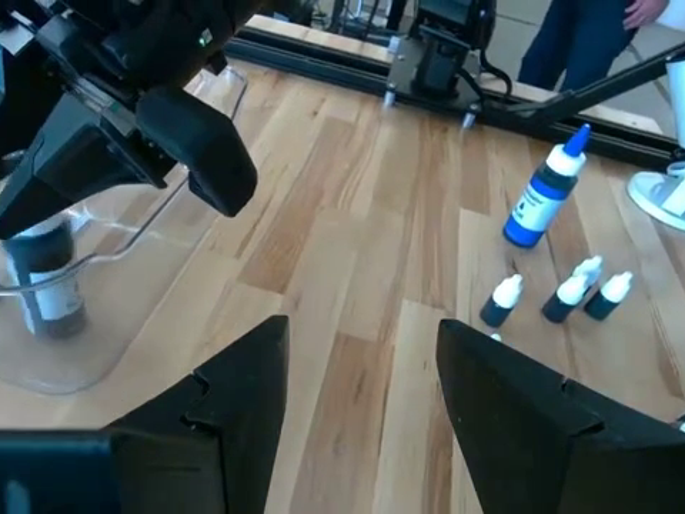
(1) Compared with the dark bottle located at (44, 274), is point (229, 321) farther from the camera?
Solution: yes
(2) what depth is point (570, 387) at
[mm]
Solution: 73mm
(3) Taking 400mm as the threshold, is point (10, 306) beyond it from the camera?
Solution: no
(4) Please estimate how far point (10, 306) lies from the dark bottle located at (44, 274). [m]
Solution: 0.071m
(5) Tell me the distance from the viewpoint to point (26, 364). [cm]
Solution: 26.9cm
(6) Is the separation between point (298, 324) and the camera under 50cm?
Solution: yes
